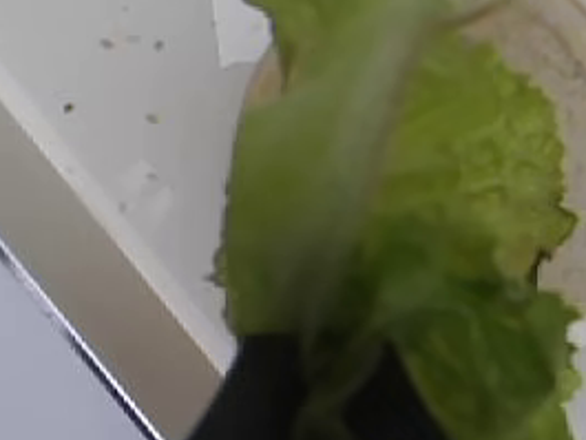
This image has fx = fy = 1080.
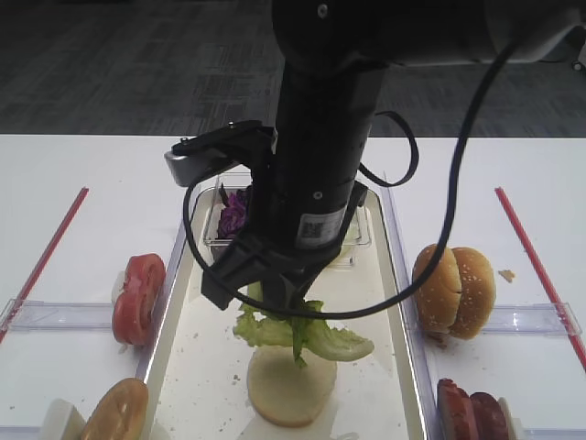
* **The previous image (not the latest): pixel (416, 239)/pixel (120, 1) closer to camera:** Pixel (416, 239).
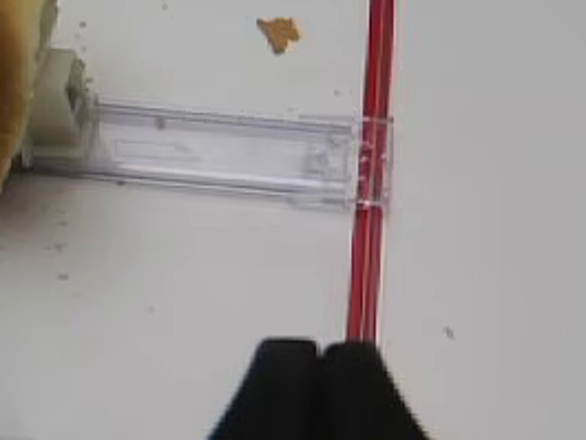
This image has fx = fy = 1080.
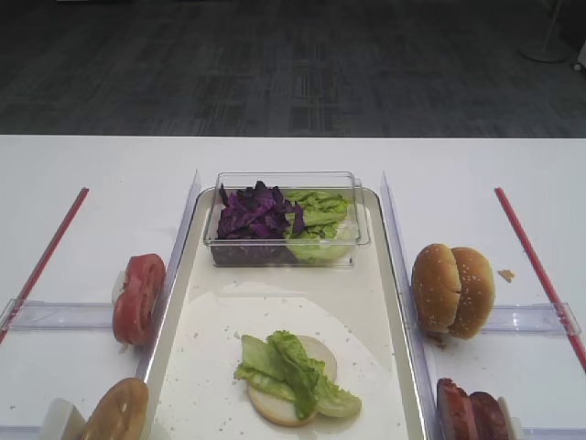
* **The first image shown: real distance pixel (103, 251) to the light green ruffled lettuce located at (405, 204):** 15.0 centimeters.
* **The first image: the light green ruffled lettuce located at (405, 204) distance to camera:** 11.9 centimeters.
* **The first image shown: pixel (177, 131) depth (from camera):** 24.8 centimeters.
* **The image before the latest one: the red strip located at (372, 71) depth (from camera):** 43.3 centimeters.
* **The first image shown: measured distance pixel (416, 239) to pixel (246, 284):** 1.9 centimeters.
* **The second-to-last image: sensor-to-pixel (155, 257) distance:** 38.6 centimeters.
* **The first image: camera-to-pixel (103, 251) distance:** 25.7 centimeters.
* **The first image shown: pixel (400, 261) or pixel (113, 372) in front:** Pixel (400, 261).
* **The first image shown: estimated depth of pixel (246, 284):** 11.5 centimeters.
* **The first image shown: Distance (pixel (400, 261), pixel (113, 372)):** 14.4 centimeters.
